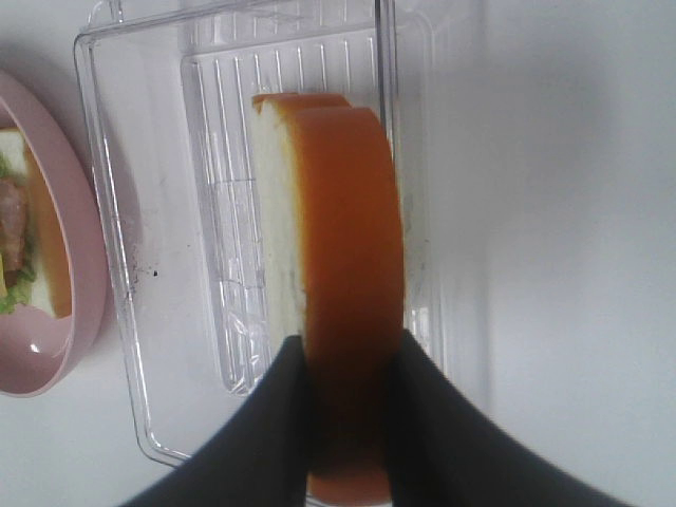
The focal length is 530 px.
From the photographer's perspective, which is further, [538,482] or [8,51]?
[8,51]

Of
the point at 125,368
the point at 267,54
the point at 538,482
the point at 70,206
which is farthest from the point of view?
the point at 125,368

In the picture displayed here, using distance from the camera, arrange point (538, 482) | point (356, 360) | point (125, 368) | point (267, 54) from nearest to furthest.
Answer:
point (538, 482) < point (356, 360) < point (267, 54) < point (125, 368)

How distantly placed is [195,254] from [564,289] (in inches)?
6.97

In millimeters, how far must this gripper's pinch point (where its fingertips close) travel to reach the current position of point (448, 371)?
119

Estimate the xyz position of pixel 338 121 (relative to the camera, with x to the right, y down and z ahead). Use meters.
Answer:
(0.000, -0.022, 0.104)

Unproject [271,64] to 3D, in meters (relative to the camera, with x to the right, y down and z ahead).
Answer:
(-0.029, -0.074, 0.230)

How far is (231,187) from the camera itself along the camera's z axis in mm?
255

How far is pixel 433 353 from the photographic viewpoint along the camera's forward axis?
22.9 centimetres

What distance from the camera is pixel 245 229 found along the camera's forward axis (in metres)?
0.256

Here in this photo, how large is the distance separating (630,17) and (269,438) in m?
0.170

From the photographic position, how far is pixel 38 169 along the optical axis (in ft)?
0.928

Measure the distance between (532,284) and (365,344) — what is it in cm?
12.6

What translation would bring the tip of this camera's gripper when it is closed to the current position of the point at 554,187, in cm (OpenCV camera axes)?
(7.7, -4.8, 7.0)

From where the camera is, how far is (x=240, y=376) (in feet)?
0.924

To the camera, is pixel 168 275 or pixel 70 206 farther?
pixel 168 275

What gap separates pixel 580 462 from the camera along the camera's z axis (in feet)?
0.684

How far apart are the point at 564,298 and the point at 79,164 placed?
246mm

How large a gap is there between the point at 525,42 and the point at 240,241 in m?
0.152

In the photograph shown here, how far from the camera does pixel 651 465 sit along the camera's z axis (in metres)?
0.196

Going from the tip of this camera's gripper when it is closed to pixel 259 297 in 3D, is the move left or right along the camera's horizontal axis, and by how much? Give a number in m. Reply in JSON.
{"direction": "left", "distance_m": 0.039}

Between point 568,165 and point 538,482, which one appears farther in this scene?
point 568,165

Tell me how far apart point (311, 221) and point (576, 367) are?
0.153 metres

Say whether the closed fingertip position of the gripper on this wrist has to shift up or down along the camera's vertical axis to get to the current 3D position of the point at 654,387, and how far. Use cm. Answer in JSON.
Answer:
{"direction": "down", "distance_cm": 2.3}

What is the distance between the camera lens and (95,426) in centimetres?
35.3

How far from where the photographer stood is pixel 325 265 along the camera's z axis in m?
0.093

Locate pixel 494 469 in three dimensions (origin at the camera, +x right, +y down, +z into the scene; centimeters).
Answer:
(2.0, 3.0, 6.8)
